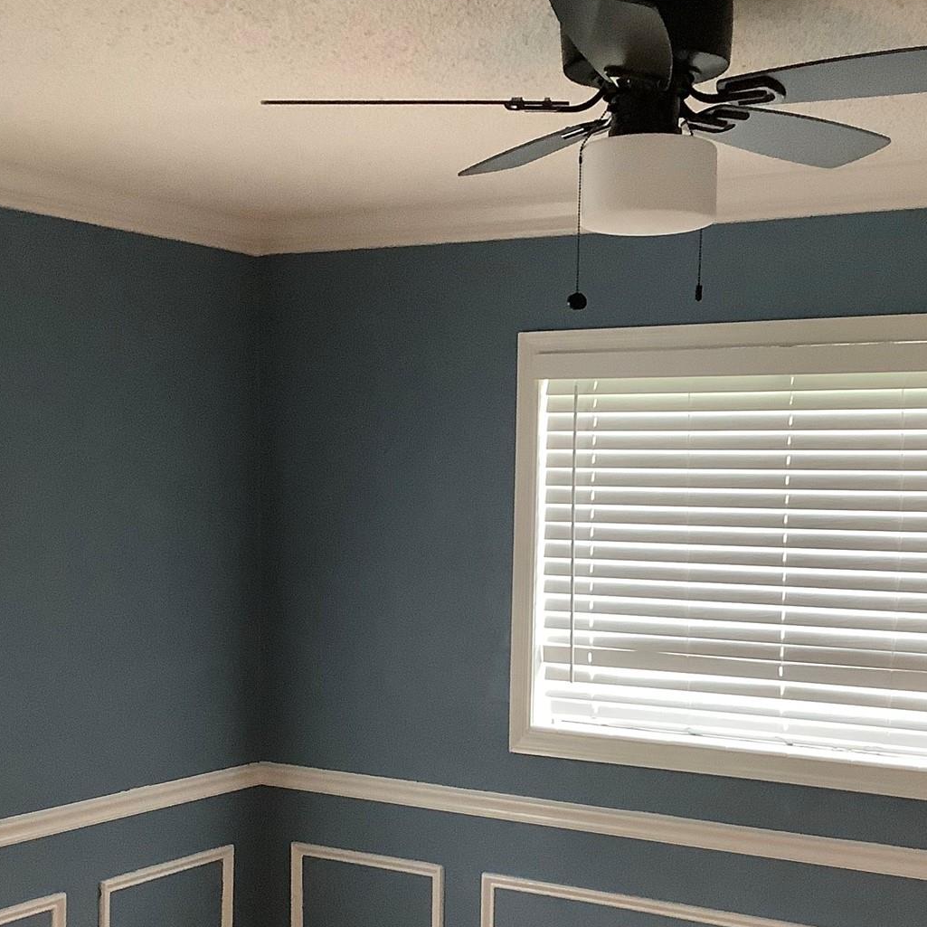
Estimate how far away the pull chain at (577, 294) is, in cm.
227.3
